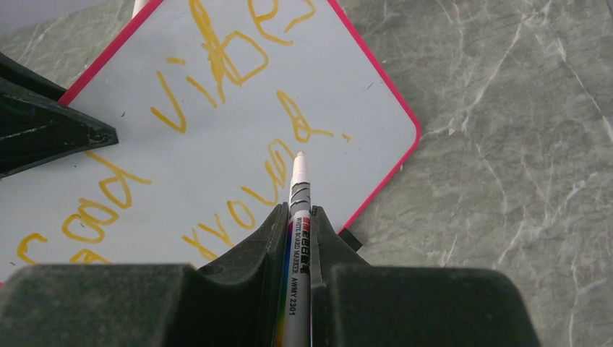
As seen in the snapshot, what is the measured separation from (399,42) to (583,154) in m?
0.255

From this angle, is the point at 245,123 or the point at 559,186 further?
the point at 559,186

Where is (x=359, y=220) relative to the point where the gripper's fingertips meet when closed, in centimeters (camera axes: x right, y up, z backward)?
(6.3, -4.0, -23.2)

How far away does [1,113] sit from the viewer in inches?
7.18

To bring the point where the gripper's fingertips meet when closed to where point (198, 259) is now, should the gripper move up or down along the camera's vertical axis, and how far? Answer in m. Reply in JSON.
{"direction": "down", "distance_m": 0.066}

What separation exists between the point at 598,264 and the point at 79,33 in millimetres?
910

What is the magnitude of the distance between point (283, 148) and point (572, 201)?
0.308m

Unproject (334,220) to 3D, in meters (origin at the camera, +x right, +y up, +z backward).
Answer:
(0.024, -0.053, -0.342)

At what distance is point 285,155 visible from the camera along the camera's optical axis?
294 millimetres

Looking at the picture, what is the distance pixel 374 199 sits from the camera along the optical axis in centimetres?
38.3

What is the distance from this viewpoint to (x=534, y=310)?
12.23 inches

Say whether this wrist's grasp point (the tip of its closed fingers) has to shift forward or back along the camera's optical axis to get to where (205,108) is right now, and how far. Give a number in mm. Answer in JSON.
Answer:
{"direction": "forward", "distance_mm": 99}

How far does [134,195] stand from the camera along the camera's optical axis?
25.7 centimetres

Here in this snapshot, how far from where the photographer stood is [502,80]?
0.381 meters

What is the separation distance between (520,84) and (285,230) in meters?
0.387

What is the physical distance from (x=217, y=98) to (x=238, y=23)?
59mm

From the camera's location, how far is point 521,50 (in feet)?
1.260

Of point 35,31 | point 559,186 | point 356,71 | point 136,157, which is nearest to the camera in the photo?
point 136,157

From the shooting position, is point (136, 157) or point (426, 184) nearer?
point (136, 157)

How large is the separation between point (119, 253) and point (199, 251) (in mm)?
67

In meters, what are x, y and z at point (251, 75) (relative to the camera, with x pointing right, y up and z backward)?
(-0.049, 0.078, -0.254)

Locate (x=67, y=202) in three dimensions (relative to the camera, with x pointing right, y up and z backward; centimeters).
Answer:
(-19.0, -2.3, -24.1)

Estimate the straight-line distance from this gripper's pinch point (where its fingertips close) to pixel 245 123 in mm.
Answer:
141

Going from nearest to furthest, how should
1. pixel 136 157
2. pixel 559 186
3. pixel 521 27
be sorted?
pixel 136 157
pixel 559 186
pixel 521 27

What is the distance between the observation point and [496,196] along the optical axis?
1.140 ft

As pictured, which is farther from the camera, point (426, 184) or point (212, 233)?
point (426, 184)

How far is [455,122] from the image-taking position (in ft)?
1.254
